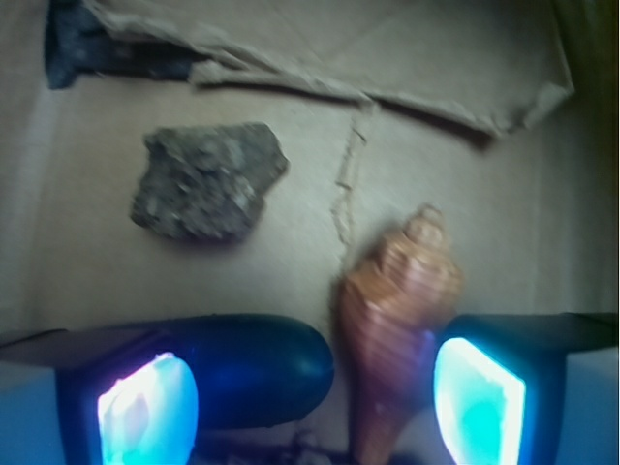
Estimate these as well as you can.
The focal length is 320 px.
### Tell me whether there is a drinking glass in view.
No, there isn't one.

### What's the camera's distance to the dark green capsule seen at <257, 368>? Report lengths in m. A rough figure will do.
0.08 meters.

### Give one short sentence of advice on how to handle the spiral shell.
Grip it gently around its thicker middle, since its narrow ends could chip.

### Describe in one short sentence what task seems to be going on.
A gripper seems to be reaching into a cardboard box to pick up one of the objects inside.

